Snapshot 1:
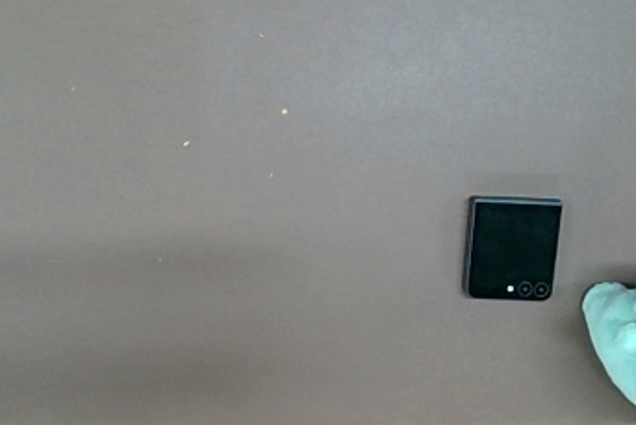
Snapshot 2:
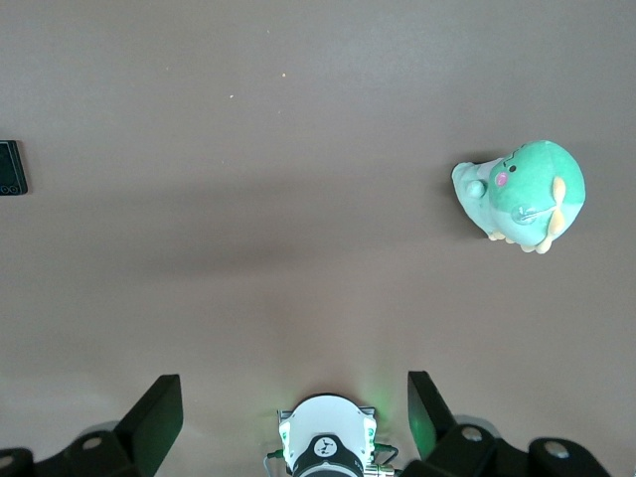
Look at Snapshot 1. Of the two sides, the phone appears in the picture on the right.
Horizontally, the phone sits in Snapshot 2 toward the left.
